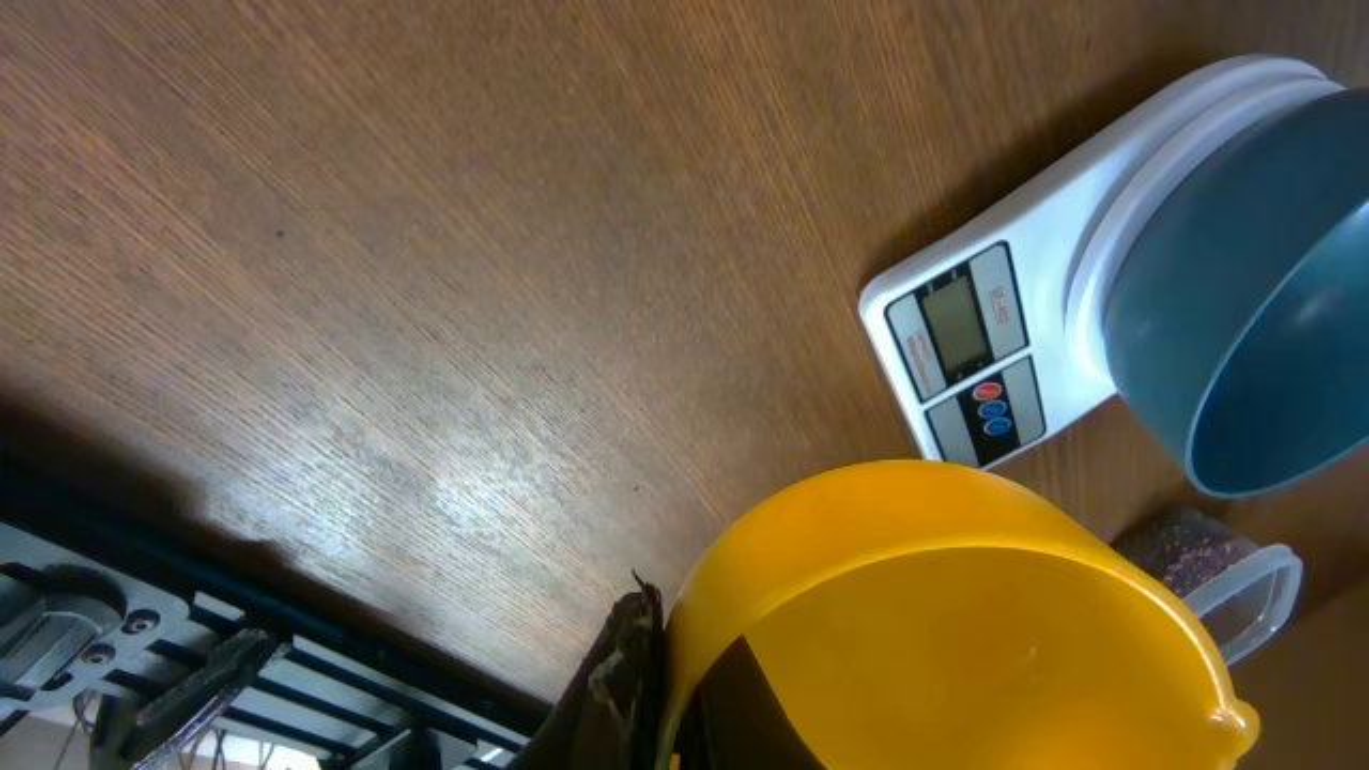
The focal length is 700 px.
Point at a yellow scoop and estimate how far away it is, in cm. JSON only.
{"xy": [967, 642], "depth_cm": 10.6}
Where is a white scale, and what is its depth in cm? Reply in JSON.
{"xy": [980, 313], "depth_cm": 30.0}
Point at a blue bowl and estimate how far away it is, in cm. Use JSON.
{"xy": [1237, 300], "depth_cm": 22.5}
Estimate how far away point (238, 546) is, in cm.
26.2
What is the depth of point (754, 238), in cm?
26.2
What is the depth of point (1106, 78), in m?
0.275
